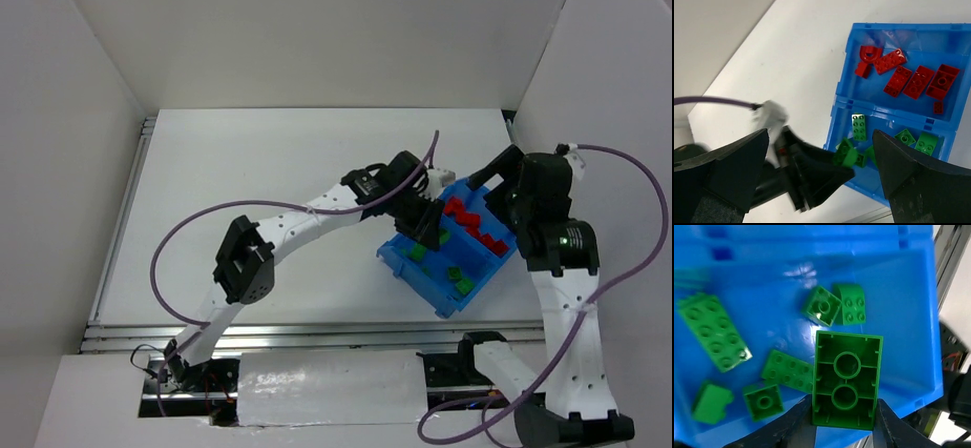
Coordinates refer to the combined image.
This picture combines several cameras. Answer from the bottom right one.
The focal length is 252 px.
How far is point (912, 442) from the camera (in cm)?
8.0
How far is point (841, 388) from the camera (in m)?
0.132
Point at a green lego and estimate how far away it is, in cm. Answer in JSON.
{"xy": [846, 380], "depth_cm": 12.8}
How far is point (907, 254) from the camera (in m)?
0.219
